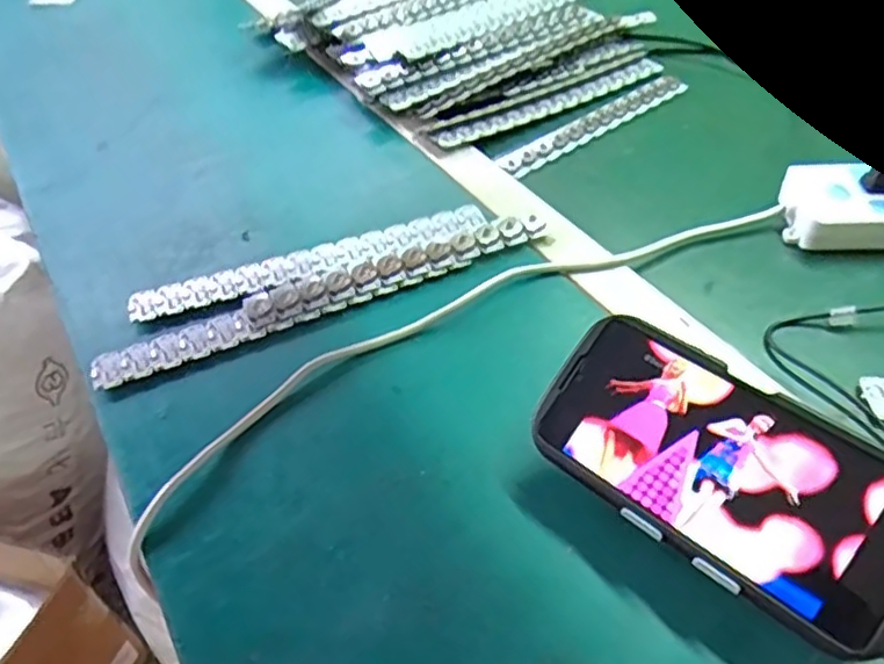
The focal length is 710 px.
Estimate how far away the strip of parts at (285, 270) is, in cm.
49.7
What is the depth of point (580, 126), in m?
0.617
